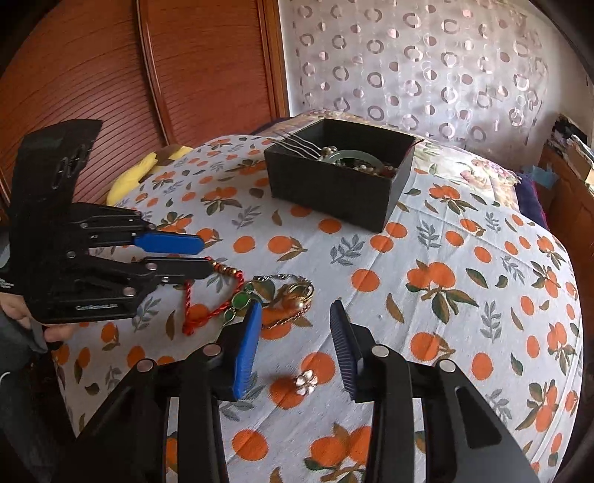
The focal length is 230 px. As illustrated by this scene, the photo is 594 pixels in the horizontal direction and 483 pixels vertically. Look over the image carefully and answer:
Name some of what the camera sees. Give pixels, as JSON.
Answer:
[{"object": "jade bangle", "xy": [353, 155]}]

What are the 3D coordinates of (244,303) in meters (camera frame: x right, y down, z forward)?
(-0.036, 0.037, 0.157)

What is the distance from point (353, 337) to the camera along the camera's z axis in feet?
0.289

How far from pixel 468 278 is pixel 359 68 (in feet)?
6.851

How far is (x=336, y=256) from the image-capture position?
0.606 feet

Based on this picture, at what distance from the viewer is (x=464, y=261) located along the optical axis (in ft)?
0.543

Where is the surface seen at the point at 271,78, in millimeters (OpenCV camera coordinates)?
(-144, -1003, 1051)

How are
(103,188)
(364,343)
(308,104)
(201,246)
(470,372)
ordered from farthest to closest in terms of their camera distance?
1. (308,104)
2. (103,188)
3. (201,246)
4. (470,372)
5. (364,343)

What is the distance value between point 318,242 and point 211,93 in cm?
102.6

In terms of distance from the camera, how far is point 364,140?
255mm

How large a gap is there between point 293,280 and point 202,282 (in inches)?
3.01

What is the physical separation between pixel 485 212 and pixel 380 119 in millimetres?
1951

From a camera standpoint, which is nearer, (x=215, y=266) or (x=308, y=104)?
(x=215, y=266)

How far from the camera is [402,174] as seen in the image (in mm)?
193

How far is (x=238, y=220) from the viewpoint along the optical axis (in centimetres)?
22.8

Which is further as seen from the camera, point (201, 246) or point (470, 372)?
point (201, 246)

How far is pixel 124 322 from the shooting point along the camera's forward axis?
0.155 m

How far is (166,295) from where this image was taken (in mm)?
172
